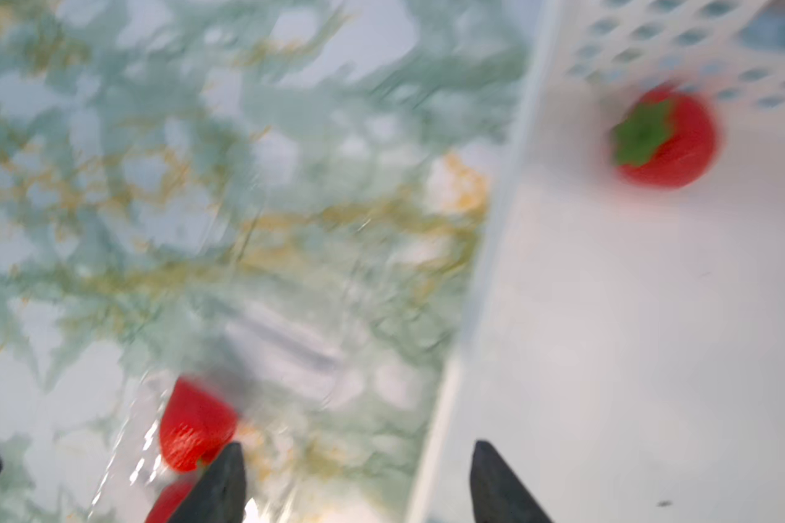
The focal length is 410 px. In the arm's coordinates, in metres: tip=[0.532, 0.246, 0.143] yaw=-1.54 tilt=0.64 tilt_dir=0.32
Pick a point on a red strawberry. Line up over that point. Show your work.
Red strawberry: pixel (197, 426)
Spot straight below the gripper: (396, 372)
Offset right in the image ≈ -0.103 m
Offset up in the image ≈ -0.029 m
Image right, in the arm's axes = (cos(yaw), sin(yaw)) = (cos(-1.54), sin(-1.54)) = (0.031, -1.000)
Image up, in the arm's axes = (-sin(yaw), cos(yaw)) = (1.000, 0.031)
Move = offset right × image right + offset up × image up = -0.103 × (0.031, -1.000) + (-0.029) × (1.000, 0.031) = (-0.032, 0.102) m
Goal = tip + move = (0.532, 0.246) + (-0.032, 0.102) = (0.500, 0.348) m
Length of the move = √((-0.032)² + 0.102²) = 0.107 m
Lined up to begin with (within 0.02 m)? 0.107 ≥ 0.02, so no
